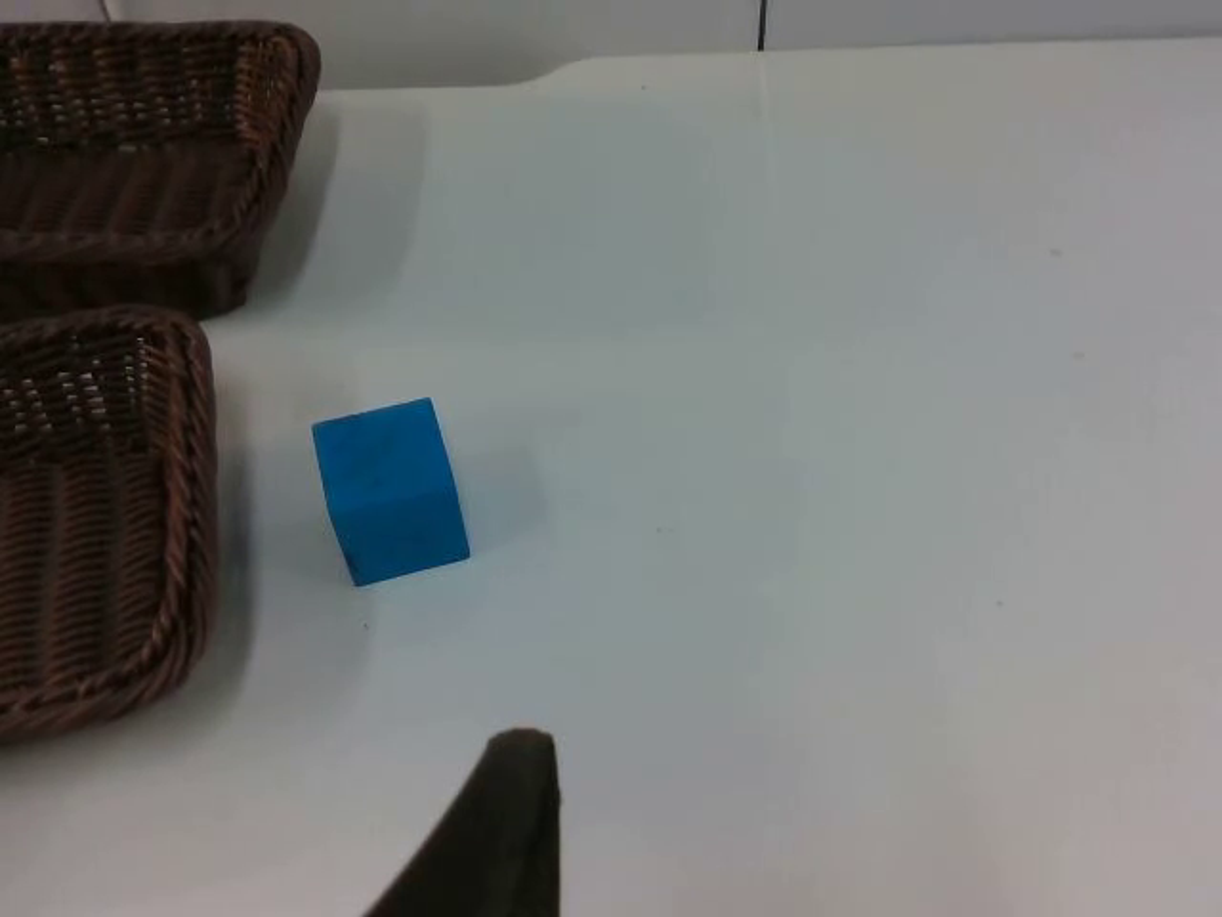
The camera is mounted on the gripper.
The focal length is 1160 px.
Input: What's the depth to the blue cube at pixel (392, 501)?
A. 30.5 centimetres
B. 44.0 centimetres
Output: B. 44.0 centimetres
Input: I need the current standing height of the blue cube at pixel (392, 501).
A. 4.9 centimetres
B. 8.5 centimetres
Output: A. 4.9 centimetres
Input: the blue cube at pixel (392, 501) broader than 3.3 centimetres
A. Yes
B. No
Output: A. Yes
